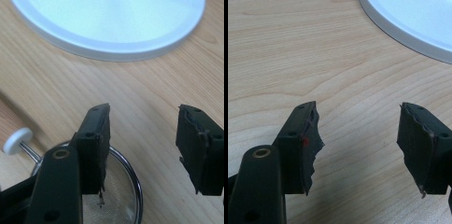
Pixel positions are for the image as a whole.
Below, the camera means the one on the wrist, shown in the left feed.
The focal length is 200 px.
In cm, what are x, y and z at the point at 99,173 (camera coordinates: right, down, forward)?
(-0.5, 2.3, 7.7)

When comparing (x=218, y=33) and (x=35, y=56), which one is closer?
(x=35, y=56)

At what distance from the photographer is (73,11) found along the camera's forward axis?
185mm

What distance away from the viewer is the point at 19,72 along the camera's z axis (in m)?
0.169

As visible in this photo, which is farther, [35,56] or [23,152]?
[35,56]

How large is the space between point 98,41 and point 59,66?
40mm

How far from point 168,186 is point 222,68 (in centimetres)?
12.9

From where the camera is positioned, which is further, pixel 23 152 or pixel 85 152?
pixel 23 152

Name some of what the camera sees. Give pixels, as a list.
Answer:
- mesh bowl (120, 196)

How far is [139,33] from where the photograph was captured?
0.186 m

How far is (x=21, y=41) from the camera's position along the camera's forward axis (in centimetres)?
18.0

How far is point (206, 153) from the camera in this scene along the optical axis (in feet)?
0.235

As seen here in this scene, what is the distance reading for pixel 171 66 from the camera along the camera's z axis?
189 mm

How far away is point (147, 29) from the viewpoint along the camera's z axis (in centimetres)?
18.9

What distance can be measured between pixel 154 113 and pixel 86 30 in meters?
0.094

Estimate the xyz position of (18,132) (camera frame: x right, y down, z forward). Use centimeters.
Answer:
(-6.0, 1.3, 13.3)

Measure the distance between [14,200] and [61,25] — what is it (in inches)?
6.07

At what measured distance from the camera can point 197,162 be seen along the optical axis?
0.254 ft
